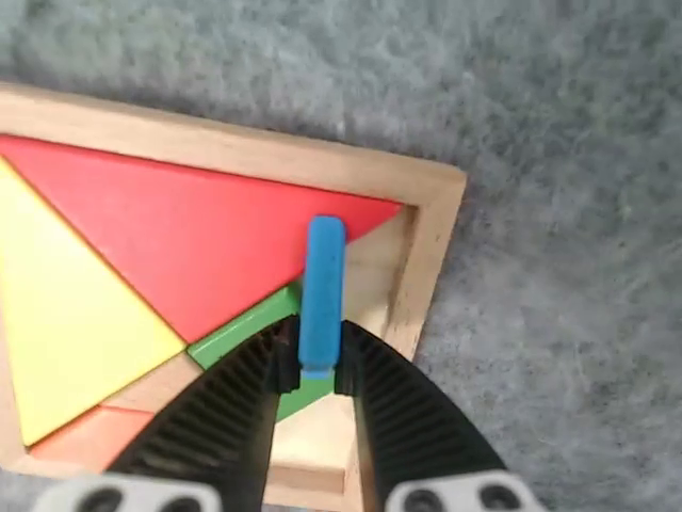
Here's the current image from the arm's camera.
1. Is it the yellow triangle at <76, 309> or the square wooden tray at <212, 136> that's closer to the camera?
the square wooden tray
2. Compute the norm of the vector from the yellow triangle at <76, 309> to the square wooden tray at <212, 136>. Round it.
about 6 cm
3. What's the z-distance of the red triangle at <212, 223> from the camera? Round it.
about 12 cm
